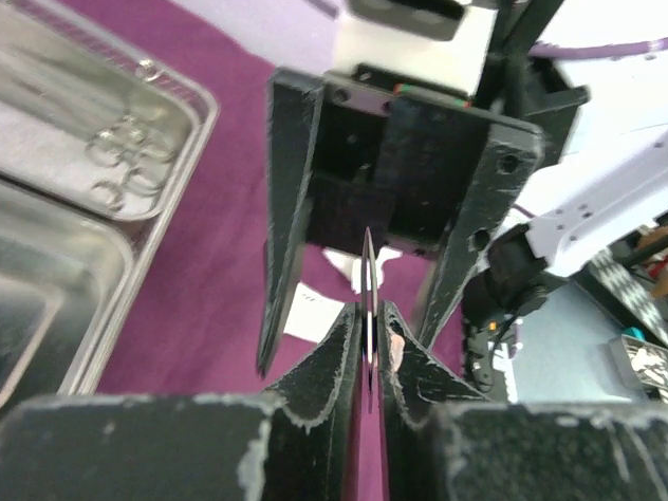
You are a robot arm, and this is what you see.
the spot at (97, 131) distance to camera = 0.424 meters
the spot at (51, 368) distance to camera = 0.307 meters
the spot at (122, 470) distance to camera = 0.032 meters
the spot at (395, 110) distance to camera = 0.179 meters
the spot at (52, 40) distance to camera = 0.409 meters
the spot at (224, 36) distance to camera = 0.631 meters
